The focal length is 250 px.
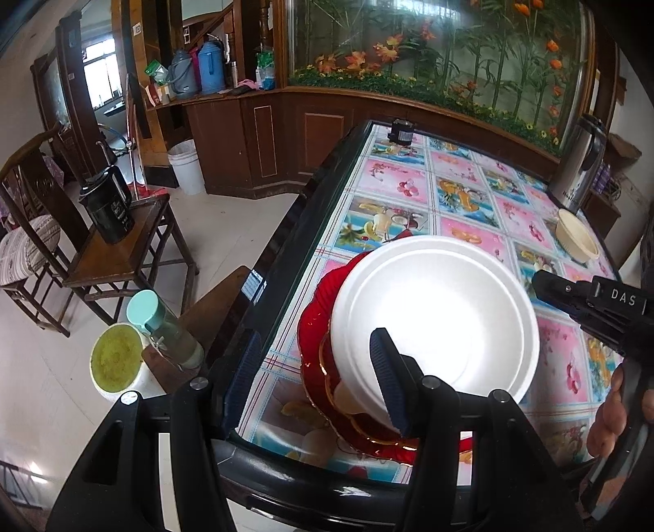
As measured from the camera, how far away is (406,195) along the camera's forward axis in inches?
15.49

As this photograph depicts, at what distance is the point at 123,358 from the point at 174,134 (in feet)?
5.719

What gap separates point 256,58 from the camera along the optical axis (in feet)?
3.417

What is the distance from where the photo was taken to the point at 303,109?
1223mm

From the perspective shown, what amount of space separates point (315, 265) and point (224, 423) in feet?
0.779

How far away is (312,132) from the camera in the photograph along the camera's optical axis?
132.9 centimetres

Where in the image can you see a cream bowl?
(574, 240)

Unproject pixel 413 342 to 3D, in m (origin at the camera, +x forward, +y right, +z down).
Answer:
(0.174, 0.075, 0.056)

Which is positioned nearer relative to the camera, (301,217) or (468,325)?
(468,325)

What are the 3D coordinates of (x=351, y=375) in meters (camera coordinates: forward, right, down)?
(0.131, 0.021, 0.060)

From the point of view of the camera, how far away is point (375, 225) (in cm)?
34.1

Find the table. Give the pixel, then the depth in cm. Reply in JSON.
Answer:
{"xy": [409, 192], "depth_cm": 39.9}

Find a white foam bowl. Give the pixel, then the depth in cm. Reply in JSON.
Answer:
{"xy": [437, 315], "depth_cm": 18.2}

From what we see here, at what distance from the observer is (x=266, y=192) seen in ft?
5.296

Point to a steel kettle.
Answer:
(581,164)

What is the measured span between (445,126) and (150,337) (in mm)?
1464

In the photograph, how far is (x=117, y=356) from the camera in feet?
1.789

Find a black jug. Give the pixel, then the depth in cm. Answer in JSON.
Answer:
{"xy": [108, 209], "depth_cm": 62.6}

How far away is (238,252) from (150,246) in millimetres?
590

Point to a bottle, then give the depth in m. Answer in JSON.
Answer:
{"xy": [164, 327], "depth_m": 0.337}

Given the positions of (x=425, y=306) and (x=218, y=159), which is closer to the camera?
(x=425, y=306)

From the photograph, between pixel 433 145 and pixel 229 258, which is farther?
pixel 229 258

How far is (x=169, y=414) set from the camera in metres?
0.062
